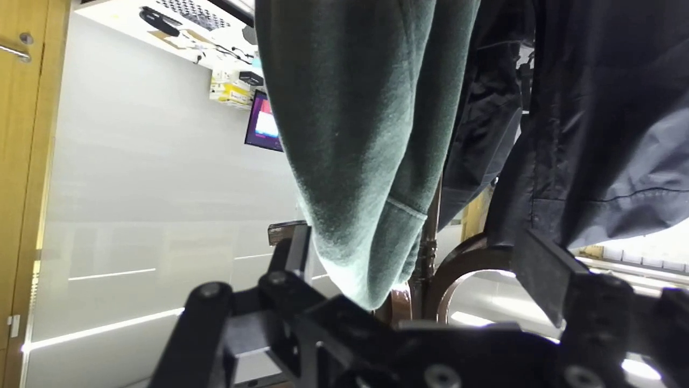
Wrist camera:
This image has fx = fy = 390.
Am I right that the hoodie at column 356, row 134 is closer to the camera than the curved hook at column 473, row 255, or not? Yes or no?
Yes.
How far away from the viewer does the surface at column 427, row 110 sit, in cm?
21.0 centimeters.
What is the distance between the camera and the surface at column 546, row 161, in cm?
35.4 centimeters.
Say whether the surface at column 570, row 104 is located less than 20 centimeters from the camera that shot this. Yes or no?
No.
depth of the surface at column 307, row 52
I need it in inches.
6.4 inches.
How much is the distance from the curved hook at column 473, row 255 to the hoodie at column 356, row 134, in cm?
22.8 centimeters.
